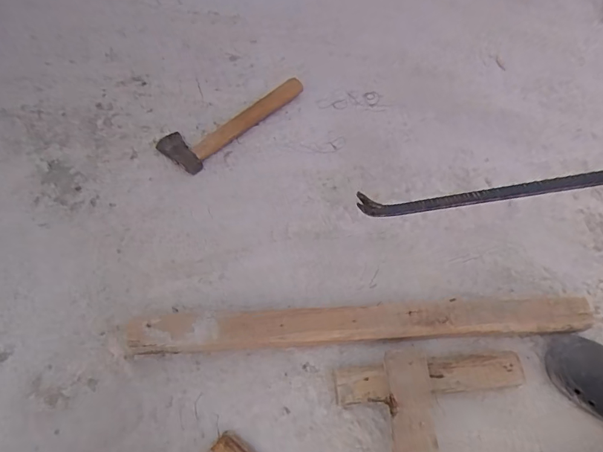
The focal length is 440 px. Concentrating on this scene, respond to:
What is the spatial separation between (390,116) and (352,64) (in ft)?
0.58

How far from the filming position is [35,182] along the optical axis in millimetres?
878

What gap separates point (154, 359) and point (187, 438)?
135 millimetres

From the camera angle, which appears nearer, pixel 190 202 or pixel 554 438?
pixel 554 438

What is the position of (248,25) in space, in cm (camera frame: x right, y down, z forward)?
(-13.6, -51.2, 111.8)

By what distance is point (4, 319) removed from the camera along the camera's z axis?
2.455ft

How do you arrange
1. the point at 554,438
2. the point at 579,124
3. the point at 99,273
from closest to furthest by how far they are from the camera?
the point at 554,438 → the point at 99,273 → the point at 579,124

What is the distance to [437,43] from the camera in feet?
3.70

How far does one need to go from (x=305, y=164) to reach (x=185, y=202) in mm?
255

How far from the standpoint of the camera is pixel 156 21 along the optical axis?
1.08m

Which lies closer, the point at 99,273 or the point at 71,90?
the point at 99,273

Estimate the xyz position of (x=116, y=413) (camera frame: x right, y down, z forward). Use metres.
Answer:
(-0.290, 0.293, 0.687)

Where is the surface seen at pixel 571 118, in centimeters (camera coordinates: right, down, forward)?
(62.0, -24.8, 100.6)

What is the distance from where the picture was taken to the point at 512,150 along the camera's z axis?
37.24 inches

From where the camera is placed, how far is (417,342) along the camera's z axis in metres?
0.74

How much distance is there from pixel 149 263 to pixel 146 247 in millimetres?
38

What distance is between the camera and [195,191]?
0.87m

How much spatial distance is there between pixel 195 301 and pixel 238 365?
0.14 meters

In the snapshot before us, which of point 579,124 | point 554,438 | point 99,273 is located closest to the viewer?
point 554,438

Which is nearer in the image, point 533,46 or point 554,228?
point 554,228

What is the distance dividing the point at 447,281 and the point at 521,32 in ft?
2.40

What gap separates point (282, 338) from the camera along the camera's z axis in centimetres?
71.2

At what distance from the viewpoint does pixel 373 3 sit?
3.838 feet
